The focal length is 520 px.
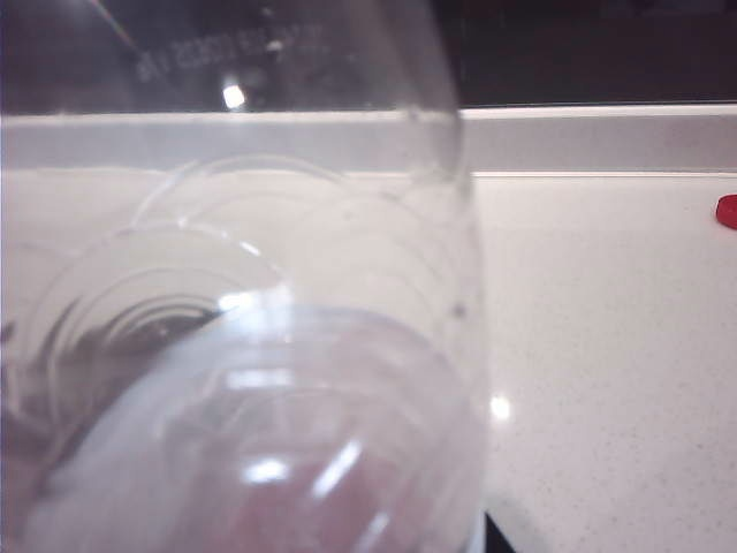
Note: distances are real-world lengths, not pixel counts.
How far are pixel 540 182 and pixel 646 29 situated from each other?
14.0 cm

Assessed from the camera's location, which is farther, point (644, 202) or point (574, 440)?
point (644, 202)

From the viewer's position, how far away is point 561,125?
0.448 meters

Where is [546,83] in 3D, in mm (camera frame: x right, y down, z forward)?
(145, -162, 446)

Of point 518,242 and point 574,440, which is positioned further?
point 518,242

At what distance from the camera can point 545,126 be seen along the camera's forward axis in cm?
45.0

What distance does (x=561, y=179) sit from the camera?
18.64 inches

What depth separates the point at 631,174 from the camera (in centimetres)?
46.4

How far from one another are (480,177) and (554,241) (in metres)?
0.125

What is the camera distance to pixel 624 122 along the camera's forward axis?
0.440 metres

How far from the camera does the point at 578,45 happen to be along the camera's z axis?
0.426 metres

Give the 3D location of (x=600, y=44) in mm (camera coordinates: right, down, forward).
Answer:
(182, -186, 424)

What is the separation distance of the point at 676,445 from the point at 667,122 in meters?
0.306

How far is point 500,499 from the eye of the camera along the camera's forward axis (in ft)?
0.705

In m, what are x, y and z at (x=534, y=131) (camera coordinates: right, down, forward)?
(0.138, -0.123, 0.453)

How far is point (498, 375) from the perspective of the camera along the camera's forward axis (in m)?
0.274

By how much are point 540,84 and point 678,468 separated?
331 mm

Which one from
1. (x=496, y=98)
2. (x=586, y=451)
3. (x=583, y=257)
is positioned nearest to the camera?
(x=586, y=451)

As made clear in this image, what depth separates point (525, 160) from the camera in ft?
1.534

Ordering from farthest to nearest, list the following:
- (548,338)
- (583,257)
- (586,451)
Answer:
(583,257), (548,338), (586,451)

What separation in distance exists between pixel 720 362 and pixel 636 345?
4.0 centimetres

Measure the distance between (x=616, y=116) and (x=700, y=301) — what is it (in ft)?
0.626

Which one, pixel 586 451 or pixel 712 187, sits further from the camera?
pixel 712 187
